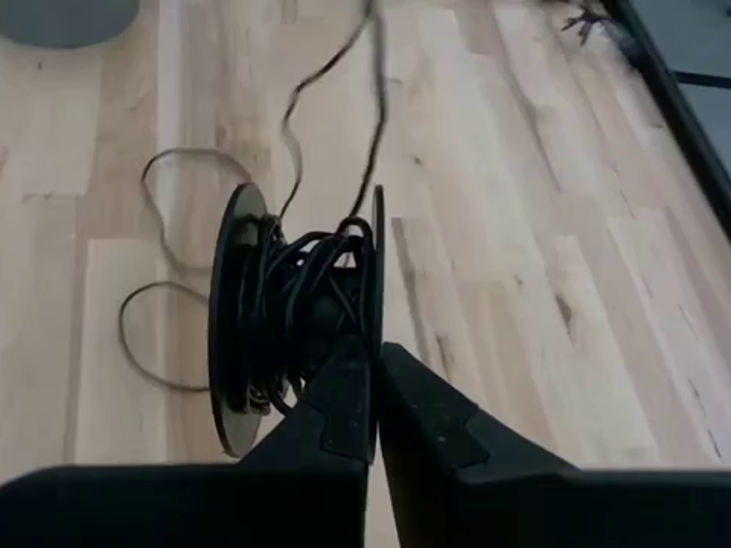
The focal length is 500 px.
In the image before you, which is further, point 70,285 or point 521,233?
point 521,233

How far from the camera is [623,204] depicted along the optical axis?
0.489 m

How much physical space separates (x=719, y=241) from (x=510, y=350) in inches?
11.21

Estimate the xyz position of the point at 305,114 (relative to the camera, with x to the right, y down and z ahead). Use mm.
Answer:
(-52, -137, 421)

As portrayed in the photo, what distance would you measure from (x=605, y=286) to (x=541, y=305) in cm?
7.1

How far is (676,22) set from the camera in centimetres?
234.6

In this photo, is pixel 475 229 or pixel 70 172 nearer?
pixel 70 172

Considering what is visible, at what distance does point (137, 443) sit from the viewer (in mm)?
273

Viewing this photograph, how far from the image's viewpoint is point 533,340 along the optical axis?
1.273 ft

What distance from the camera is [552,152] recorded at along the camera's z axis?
0.491 m

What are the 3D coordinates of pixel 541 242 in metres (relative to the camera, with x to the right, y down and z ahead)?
(0.150, -0.027, 0.435)

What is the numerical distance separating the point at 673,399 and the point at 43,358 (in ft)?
1.488

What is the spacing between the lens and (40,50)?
36.8 cm

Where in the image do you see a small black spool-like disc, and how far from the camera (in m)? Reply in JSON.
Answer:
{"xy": [242, 318], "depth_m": 0.118}

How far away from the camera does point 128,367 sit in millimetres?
290

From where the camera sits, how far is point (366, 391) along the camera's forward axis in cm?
7.9

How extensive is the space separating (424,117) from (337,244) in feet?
1.202

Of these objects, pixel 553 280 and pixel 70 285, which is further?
pixel 553 280
